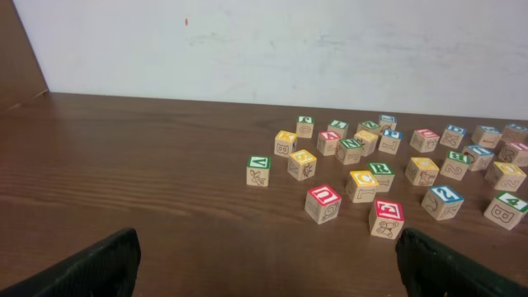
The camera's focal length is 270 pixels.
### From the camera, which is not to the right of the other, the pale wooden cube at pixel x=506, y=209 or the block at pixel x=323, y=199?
The block.

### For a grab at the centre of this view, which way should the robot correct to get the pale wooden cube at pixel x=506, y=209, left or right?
Right.

